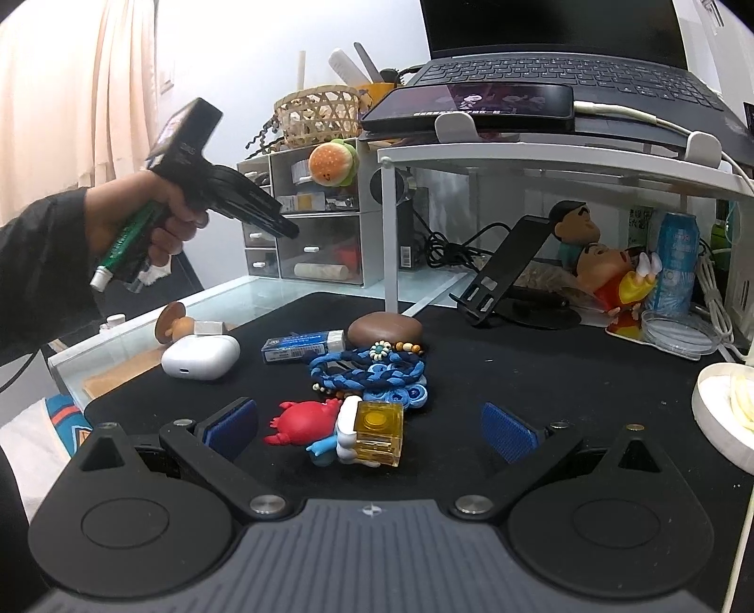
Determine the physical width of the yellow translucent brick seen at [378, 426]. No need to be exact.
2 cm

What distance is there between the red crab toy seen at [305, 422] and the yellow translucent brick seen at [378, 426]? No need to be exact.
3 cm

